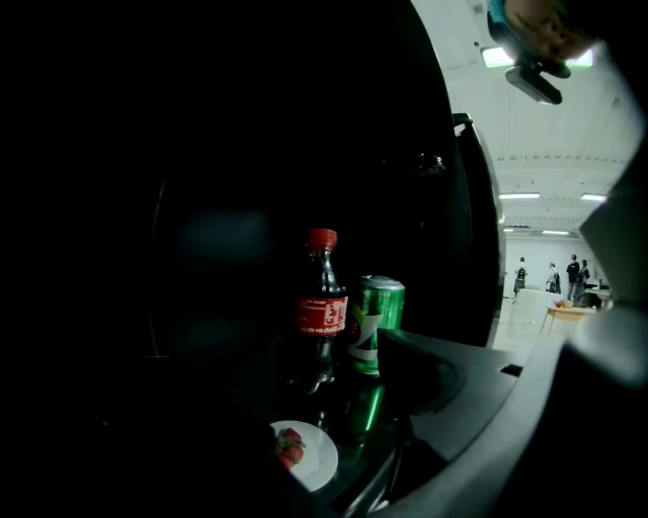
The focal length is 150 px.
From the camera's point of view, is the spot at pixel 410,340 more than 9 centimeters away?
no
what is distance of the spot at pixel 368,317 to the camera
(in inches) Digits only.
6.1
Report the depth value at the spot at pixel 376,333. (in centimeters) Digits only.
15.0
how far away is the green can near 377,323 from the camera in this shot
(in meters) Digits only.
0.151
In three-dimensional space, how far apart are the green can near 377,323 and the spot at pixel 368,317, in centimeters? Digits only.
1.2
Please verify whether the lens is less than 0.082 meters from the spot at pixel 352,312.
no
